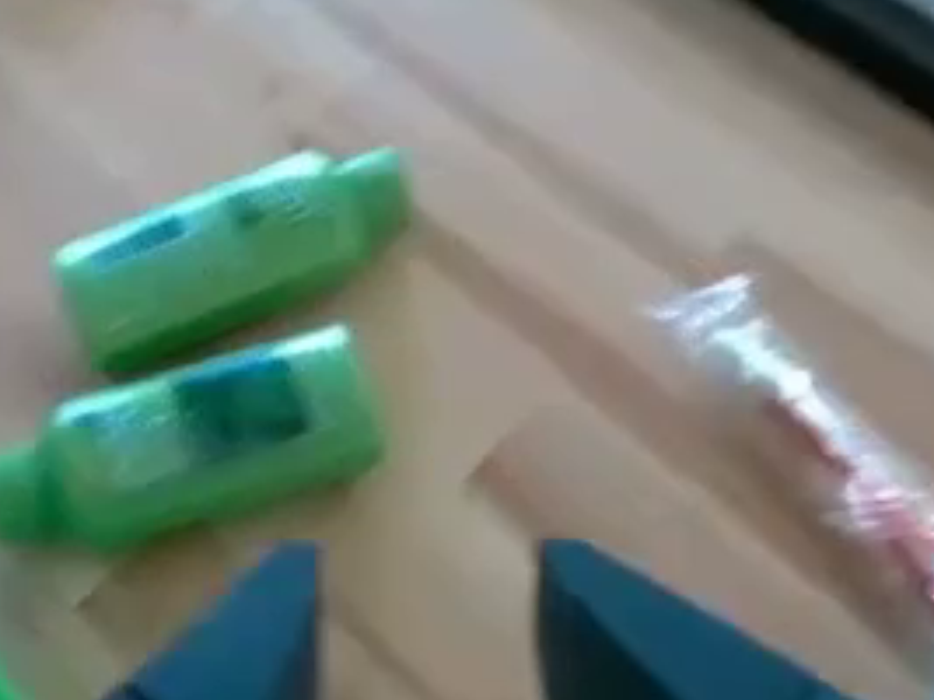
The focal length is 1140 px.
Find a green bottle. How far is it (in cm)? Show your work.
Position in the image: (180, 449)
Edges: (157, 377), (197, 519)
Apparent span = √((197 - 157)² + (519 - 377)²) = 148 px
True span ≈ 3.6 cm
Depth = focal length · true span / apparent span = 1140 · 3.6 / 148 = 27.7 cm
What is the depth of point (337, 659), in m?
0.272
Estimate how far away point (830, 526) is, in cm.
28.3
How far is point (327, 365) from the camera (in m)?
0.279
